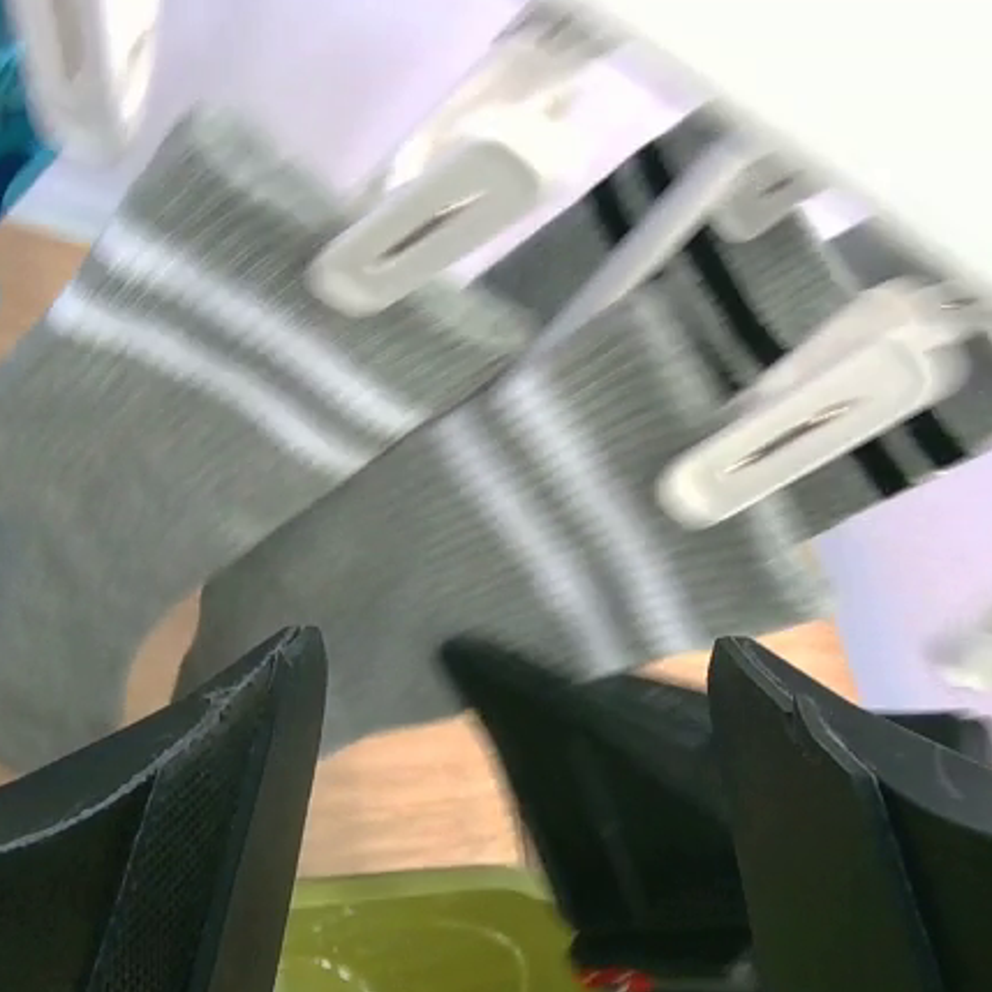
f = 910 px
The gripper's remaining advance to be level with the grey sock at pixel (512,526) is 5 centimeters.
